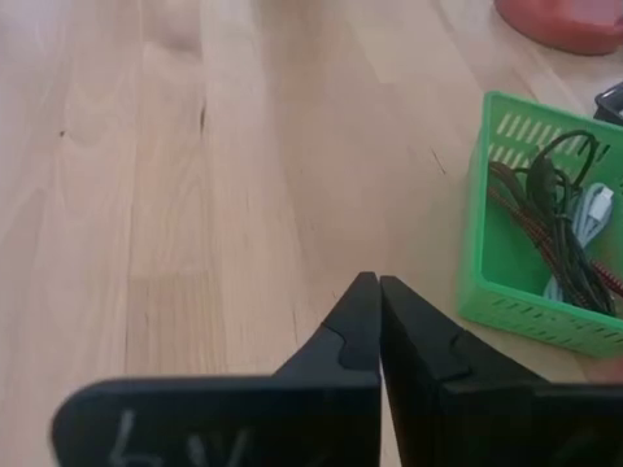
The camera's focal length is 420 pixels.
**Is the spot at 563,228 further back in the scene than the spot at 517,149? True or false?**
False.

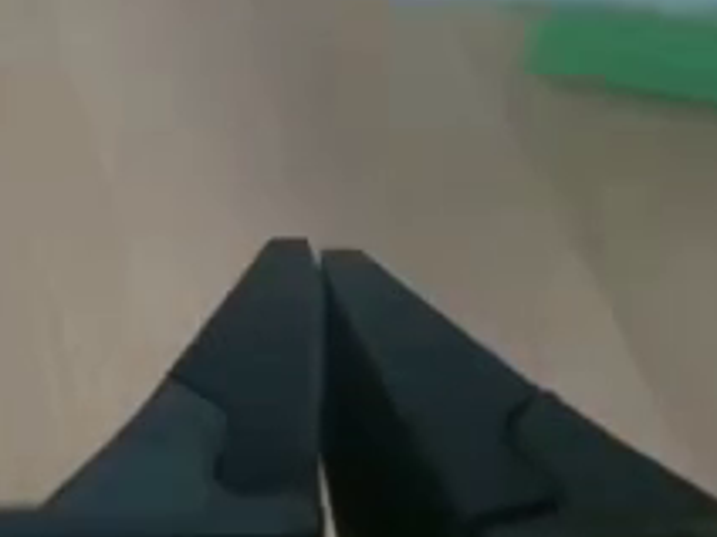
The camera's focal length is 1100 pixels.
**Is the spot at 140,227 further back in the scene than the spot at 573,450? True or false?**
True.

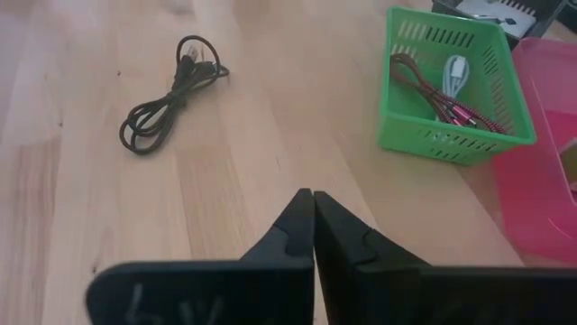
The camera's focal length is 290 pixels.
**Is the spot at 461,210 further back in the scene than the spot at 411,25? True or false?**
False.

